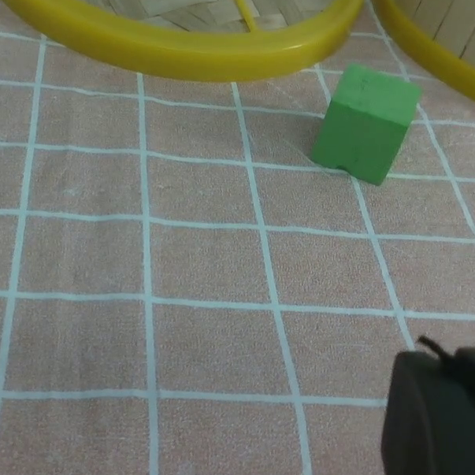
### How wide must the gripper open to fit around the green cube?
(A) 3.4 centimetres
(B) 5.4 centimetres
A

### Of the green cube and the steamer basket @ column 184, row 5, which one is farther from the camera?
(A) the steamer basket
(B) the green cube
A

### distance from the steamer basket @ column 184, row 5 to the green cube @ column 373, row 103?
(A) 11.3 centimetres
(B) 22.6 centimetres
(C) 5.6 centimetres
(D) 2.8 centimetres
A

